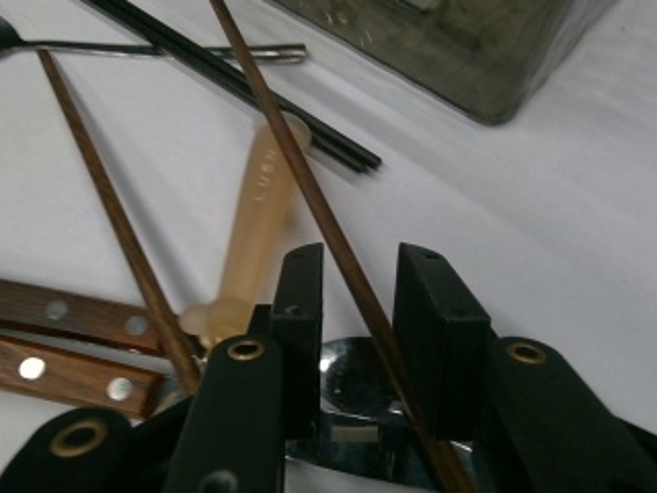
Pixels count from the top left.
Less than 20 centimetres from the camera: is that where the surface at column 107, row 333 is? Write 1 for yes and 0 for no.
1

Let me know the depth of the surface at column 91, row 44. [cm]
Estimated at 19.7 centimetres.

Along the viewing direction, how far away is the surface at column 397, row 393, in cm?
9.9 centimetres from the camera.

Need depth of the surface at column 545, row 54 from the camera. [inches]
It's roughly 5.7 inches from the lens.

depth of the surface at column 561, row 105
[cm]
Looks like 17.6 centimetres.

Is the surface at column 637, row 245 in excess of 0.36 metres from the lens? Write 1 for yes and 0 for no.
0

